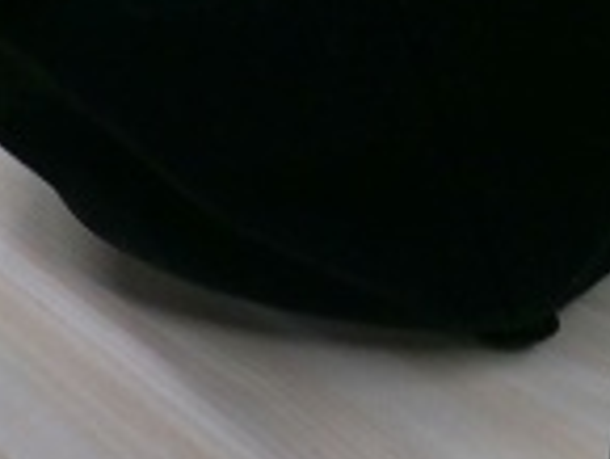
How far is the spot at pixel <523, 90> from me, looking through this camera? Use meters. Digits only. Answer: 0.149
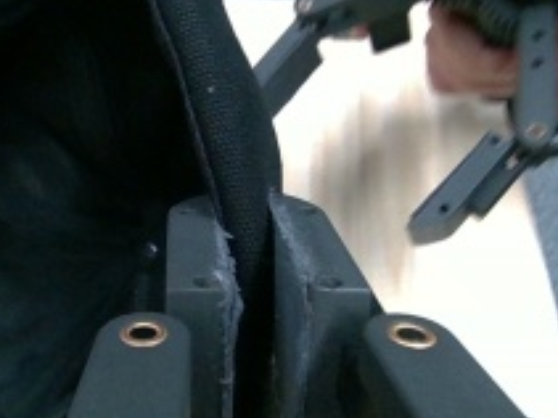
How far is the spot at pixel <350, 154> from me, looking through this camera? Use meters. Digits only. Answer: 0.320
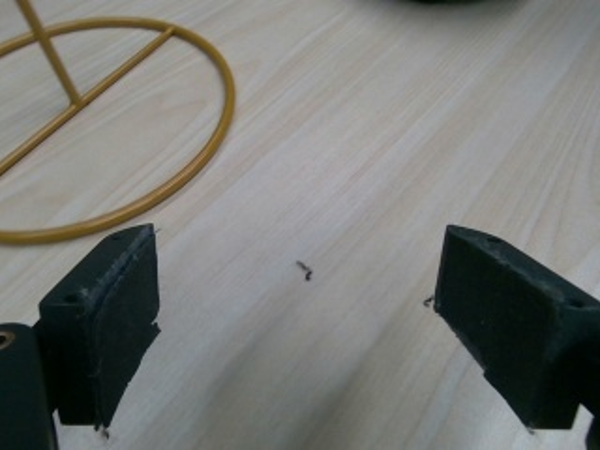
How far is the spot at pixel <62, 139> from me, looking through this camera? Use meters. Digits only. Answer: 0.186
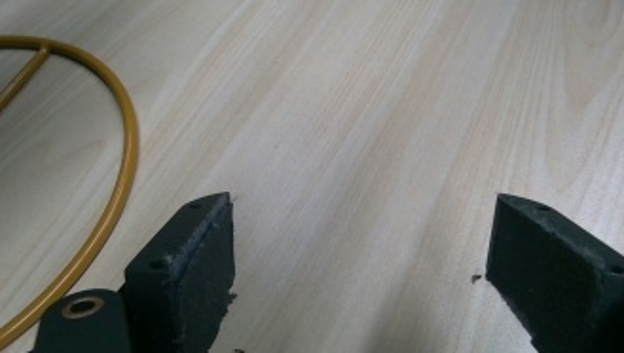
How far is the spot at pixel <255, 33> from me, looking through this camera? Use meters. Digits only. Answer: 0.199
